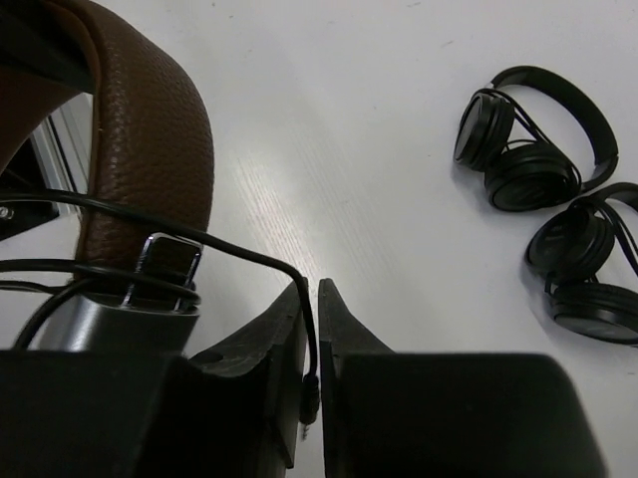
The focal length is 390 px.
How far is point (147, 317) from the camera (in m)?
0.084
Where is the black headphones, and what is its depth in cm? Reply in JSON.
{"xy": [530, 176], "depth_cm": 32.4}
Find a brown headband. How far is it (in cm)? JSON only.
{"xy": [152, 151], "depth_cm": 9.3}
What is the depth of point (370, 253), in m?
0.360
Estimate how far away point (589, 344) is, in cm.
34.7
